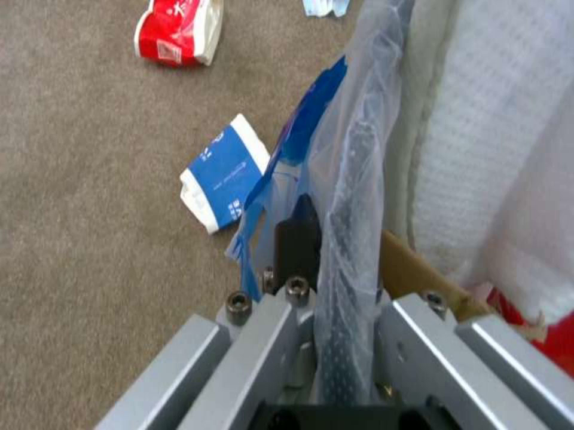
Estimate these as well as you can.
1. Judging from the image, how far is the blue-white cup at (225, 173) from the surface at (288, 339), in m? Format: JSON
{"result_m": 0.33}
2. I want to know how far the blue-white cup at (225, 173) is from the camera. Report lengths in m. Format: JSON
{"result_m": 0.39}
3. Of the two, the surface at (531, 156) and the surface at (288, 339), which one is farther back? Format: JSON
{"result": "surface at (531, 156)"}
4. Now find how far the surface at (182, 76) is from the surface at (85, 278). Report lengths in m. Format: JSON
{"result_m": 0.26}
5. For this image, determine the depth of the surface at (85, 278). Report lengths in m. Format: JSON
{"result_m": 0.35}
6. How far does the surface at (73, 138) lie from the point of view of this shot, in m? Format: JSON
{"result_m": 0.40}
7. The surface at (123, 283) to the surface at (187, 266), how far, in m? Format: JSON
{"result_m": 0.08}
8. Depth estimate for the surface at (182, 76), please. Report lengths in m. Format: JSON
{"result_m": 0.46}
